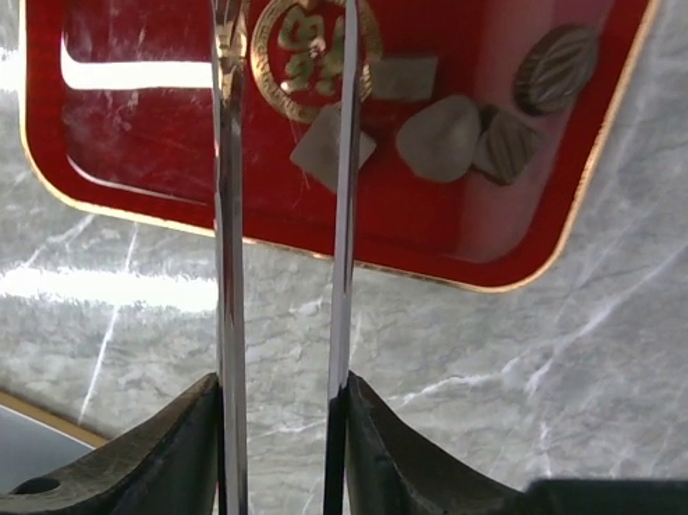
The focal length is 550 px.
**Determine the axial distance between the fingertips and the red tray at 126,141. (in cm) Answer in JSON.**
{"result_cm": 14.2}

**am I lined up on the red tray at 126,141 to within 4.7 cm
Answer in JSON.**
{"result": false}

